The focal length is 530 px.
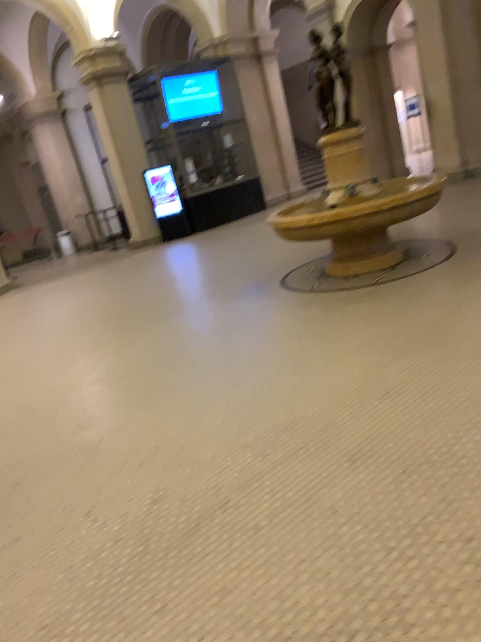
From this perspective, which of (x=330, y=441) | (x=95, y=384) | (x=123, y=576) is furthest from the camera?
(x=95, y=384)

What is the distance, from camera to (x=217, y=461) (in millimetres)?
2857

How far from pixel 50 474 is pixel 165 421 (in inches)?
30.0

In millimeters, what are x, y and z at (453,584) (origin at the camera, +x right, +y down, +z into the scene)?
(705, 889, 1751)

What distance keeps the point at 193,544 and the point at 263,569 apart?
0.37m

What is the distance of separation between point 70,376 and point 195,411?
1873mm

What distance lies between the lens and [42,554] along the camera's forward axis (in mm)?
2461

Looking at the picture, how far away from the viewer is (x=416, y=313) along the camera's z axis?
432cm

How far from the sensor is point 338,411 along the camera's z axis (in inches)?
121

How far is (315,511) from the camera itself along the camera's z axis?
7.44 ft

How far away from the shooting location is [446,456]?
2412mm

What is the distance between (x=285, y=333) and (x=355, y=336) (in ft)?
2.22

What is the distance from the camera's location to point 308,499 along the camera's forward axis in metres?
2.36

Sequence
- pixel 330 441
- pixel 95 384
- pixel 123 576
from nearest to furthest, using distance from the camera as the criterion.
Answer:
pixel 123 576
pixel 330 441
pixel 95 384

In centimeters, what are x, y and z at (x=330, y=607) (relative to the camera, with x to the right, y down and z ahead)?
(31, 98, 178)

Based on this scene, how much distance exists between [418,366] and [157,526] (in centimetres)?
188

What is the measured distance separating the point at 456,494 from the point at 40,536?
76.4 inches

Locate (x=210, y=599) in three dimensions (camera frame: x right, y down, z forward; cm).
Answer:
(-11, 104, 194)

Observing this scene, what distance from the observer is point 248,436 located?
3.05 meters

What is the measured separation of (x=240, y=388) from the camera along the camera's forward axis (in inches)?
146

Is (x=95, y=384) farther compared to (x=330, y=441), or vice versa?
(x=95, y=384)

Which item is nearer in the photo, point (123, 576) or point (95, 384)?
point (123, 576)
